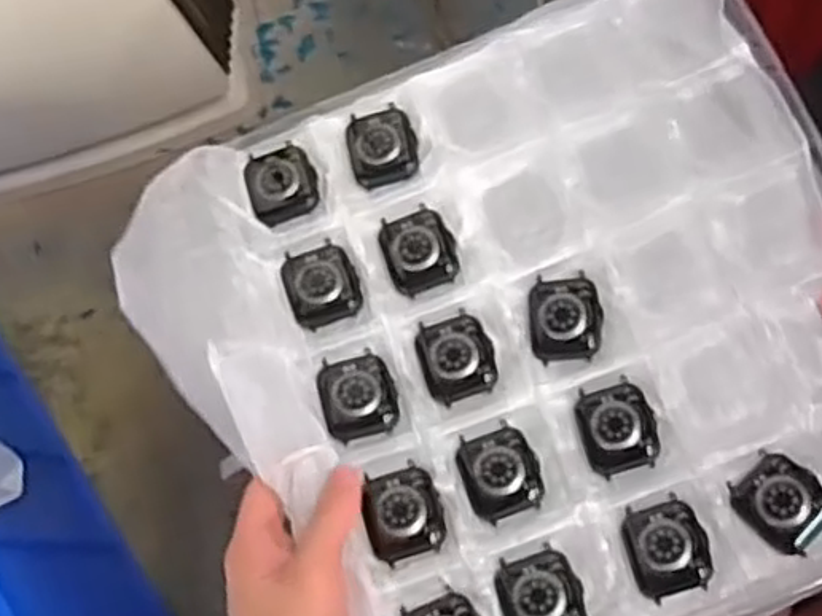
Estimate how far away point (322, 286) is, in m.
0.508
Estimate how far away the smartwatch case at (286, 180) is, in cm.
53.6
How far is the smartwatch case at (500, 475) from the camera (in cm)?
48.4
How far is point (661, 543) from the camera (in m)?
0.458
